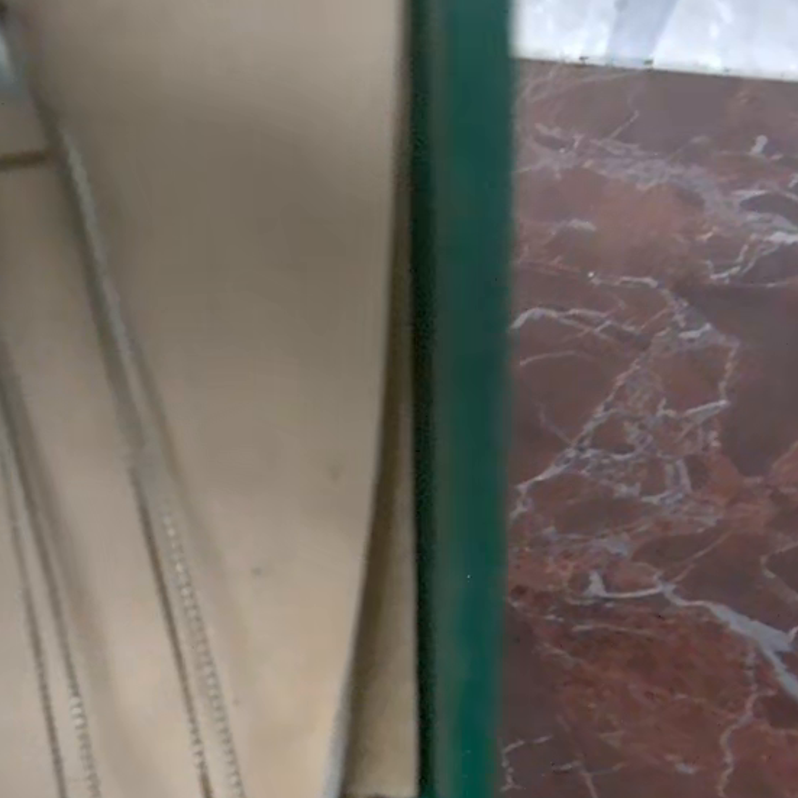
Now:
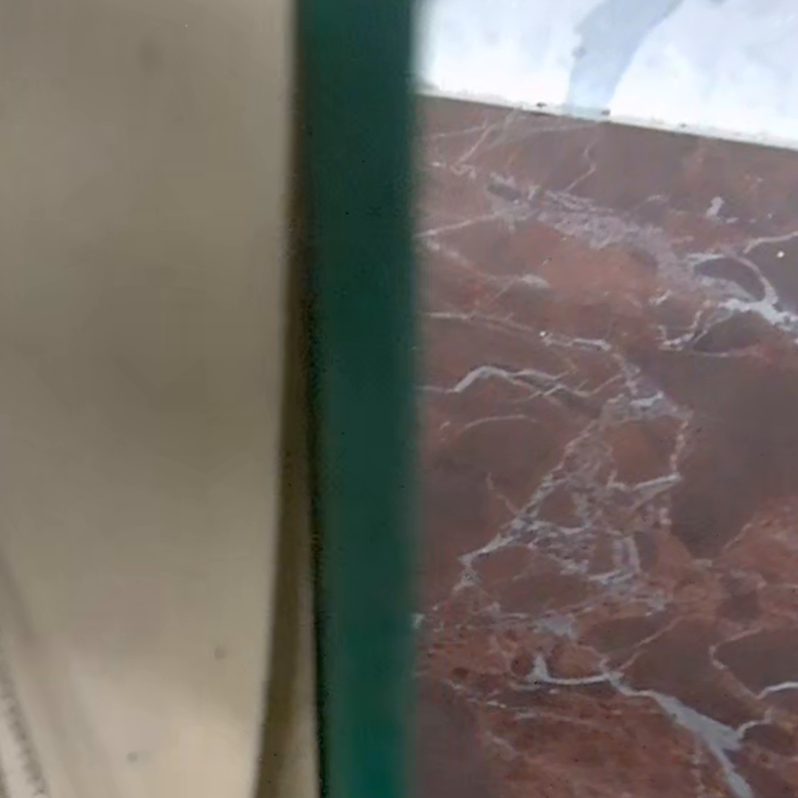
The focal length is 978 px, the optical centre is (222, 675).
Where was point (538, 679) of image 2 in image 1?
[594, 595]
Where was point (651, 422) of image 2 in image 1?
[698, 352]
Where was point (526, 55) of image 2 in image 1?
[568, 10]
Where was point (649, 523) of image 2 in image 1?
[699, 446]
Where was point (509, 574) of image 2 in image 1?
[563, 499]
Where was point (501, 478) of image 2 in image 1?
[554, 411]
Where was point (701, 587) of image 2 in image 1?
[752, 503]
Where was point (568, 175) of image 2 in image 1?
[612, 123]
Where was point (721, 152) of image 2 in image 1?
[765, 92]
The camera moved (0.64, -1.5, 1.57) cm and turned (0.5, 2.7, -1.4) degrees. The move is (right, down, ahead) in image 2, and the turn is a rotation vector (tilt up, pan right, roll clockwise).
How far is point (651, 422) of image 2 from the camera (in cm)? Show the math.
Same point in image 1: (698, 352)
Lens distortion: small, but non-square pixels can throw off triangulation
Depth ≈ 25.7 cm
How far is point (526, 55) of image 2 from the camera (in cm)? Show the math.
Same point in image 1: (568, 10)
Lens distortion: small, but non-square pixels can throw off triangulation
Depth ≈ 37.1 cm
